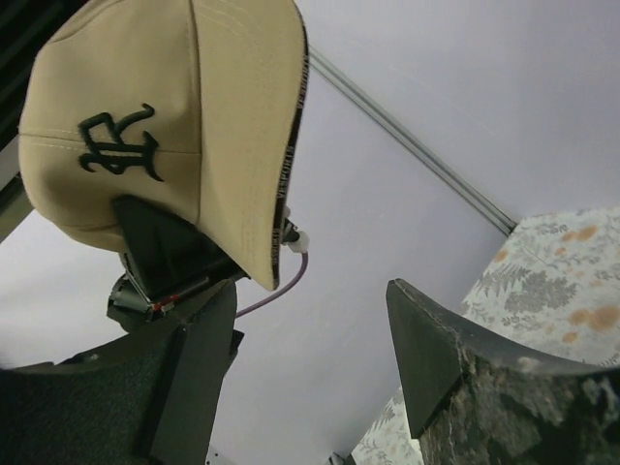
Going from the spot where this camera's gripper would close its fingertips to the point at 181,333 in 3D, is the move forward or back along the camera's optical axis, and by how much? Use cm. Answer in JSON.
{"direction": "back", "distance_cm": 5.8}

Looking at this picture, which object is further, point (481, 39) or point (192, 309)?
point (481, 39)

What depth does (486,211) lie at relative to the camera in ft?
3.248

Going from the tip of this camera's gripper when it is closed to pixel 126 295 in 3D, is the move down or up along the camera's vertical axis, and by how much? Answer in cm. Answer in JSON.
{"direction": "down", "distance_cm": 4.2}

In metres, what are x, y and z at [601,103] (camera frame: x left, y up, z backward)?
(-0.419, 0.195, -0.546)

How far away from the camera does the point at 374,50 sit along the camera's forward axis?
2.589 ft

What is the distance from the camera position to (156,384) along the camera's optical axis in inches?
3.00

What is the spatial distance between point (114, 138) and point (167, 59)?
5.6cm

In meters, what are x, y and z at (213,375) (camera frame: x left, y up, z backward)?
(0.031, -0.043, -0.117)

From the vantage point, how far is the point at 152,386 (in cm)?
7.4

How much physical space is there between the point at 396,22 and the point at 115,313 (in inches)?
25.82

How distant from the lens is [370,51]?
802 mm

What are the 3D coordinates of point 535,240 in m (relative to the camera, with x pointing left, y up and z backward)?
(-0.492, -0.009, -0.834)

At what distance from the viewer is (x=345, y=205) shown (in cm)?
95.9

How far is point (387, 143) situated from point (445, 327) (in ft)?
3.083

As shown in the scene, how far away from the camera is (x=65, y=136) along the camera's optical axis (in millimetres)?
222

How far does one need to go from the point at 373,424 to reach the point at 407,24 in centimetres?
83.6

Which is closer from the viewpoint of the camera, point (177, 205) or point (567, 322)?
point (177, 205)

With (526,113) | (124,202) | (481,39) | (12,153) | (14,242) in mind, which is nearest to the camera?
(124,202)

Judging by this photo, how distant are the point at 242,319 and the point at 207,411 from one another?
0.829 meters

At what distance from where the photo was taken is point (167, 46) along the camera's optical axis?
0.199 metres

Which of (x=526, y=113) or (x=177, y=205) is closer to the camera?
(x=177, y=205)

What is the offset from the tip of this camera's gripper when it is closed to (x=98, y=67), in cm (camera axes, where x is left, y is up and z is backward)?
(12.0, 11.4, -6.1)

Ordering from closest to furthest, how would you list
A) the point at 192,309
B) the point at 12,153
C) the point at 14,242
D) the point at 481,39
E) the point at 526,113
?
the point at 192,309, the point at 481,39, the point at 526,113, the point at 14,242, the point at 12,153

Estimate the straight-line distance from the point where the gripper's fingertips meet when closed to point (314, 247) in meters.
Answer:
0.795

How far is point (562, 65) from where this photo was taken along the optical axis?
537mm

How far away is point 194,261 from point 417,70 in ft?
2.096
